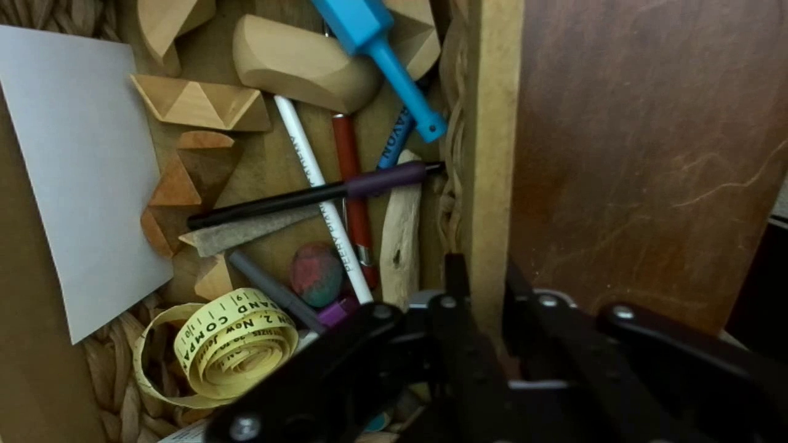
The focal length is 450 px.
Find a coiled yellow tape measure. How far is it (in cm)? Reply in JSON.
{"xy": [236, 339], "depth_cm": 20.5}
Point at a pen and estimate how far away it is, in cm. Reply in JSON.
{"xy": [409, 173], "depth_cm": 20.8}
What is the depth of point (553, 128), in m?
0.227
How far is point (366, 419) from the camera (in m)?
0.111
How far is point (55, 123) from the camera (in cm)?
17.4
